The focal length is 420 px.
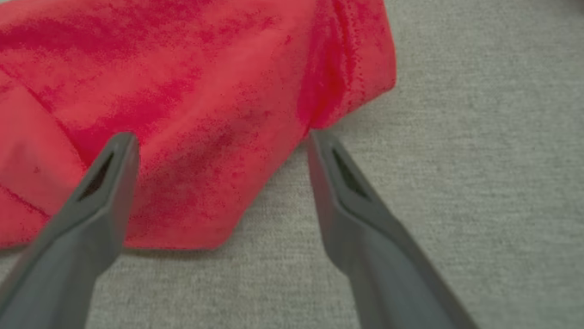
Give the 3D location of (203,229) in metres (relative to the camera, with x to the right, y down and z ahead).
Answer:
(-0.030, 0.022, 0.143)

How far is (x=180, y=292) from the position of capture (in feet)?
0.468

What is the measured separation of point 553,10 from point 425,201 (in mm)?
135

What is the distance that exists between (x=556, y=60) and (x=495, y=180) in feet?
0.246

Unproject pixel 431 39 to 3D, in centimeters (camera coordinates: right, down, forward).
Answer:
(6.5, -6.0, 21.2)

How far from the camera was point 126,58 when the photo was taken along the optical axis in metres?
0.152

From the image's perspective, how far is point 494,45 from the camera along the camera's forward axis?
209 mm

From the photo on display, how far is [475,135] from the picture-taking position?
0.178 m

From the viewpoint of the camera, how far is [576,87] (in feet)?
0.634

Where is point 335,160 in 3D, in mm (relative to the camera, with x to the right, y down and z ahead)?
(9, -1, 98)

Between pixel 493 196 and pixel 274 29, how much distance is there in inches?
3.73

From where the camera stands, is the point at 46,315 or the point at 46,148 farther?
the point at 46,148

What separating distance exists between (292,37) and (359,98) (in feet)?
0.112

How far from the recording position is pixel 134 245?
5.53 inches

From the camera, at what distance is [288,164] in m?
0.169

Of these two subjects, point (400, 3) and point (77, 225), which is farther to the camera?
point (400, 3)

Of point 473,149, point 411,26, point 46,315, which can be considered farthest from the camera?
point 411,26

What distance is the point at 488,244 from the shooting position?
154mm

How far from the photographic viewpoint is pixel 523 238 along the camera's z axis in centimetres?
15.5

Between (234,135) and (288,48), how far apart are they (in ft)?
0.116

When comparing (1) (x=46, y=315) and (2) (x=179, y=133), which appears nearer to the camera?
(1) (x=46, y=315)

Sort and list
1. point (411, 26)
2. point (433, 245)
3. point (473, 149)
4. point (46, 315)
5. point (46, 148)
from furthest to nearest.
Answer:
point (411, 26), point (473, 149), point (433, 245), point (46, 148), point (46, 315)

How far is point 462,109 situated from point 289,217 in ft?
0.280
